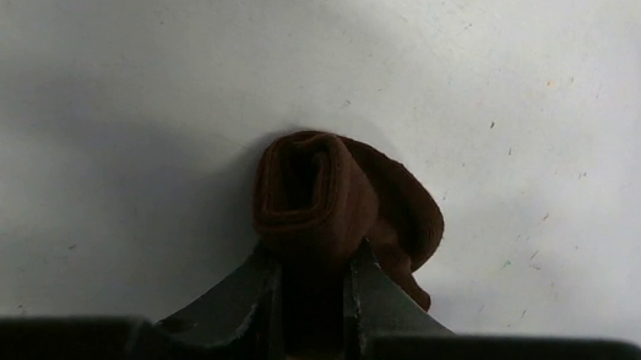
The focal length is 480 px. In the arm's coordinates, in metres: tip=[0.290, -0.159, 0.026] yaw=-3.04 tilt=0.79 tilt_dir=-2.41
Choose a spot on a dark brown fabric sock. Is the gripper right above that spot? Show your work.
Dark brown fabric sock: pixel (327, 192)
Where the gripper would land: (287, 212)
Gap right in the image ≈ -0.011 m (measured in the arm's xy plane; from this camera angle, the point appears right of the landing spot)
Gap up in the image ≈ 0.026 m
Image right, in the arm's axes = (cos(yaw), sin(yaw)) = (cos(-3.04), sin(-3.04)) = (-0.995, -0.101)
Image up, in the arm's axes = (-sin(yaw), cos(yaw)) = (0.101, -0.995)
Move = gap right × image right + gap up × image up = -0.011 × (-0.995, -0.101) + 0.026 × (0.101, -0.995) = (0.014, -0.025) m
Goal = tip + move = (0.290, -0.159) + (0.014, -0.025) = (0.304, -0.184) m
Length of the move = √(0.014² + (-0.025)²) = 0.029 m
Lined up (within 0.02 m)? 0.029 ≥ 0.02, so no
